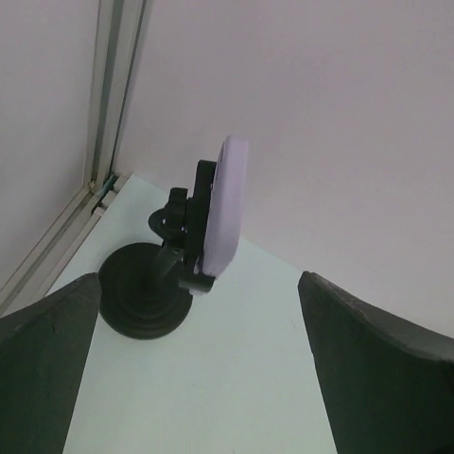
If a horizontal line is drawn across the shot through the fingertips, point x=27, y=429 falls below it.
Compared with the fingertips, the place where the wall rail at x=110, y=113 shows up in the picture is higher.
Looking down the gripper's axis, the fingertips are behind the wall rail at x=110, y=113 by 25.9 centimetres.
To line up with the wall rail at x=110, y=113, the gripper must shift left.
